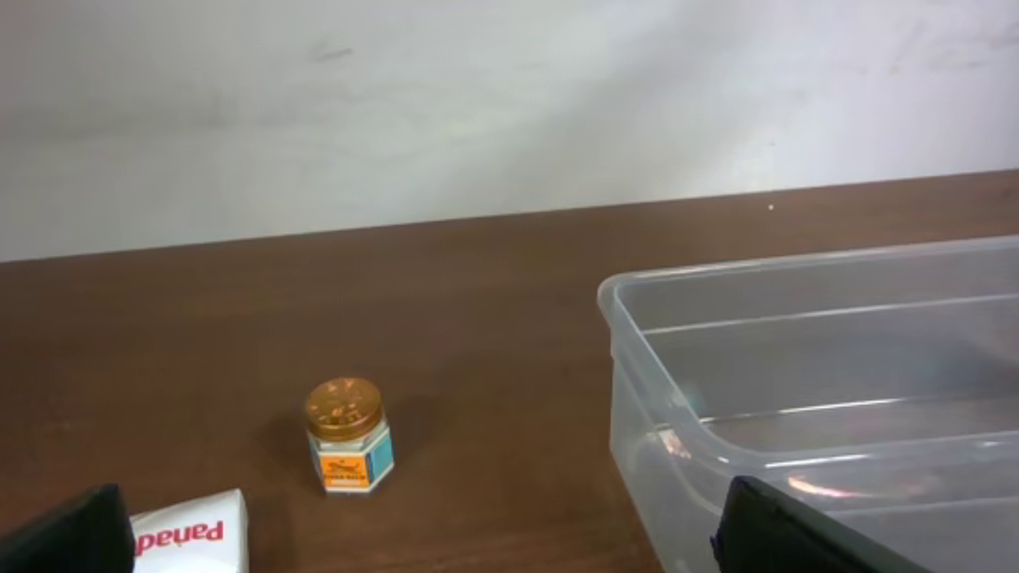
Q1. If this photo were mirrored side-to-side, on which side of centre would the container at (x=823, y=371) be: left or right?
A1. Left.

Q2. Which side should I shove the jar from, left or right, so it slides out of the frame across the closer side edge?
A2. Right.

Q3. Hit the jar from its left side, as seen in the image: would it move toward the picture's middle?
A3. Yes.

